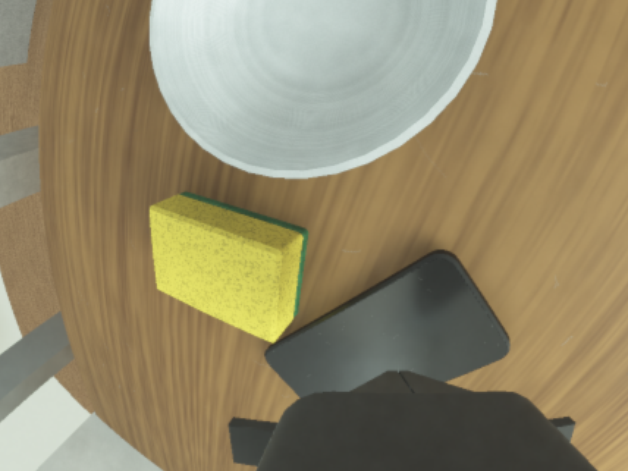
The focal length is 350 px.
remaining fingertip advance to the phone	3.1 centimeters
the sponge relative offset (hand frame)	left by 8.1 centimeters, up by 5.6 centimeters and forward by 1.6 centimeters
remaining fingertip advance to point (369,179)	1.5 centimeters
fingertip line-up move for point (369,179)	left by 1.3 centimeters and up by 9.4 centimeters
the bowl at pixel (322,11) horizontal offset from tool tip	left by 3.3 centimeters
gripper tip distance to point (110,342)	34.1 centimeters
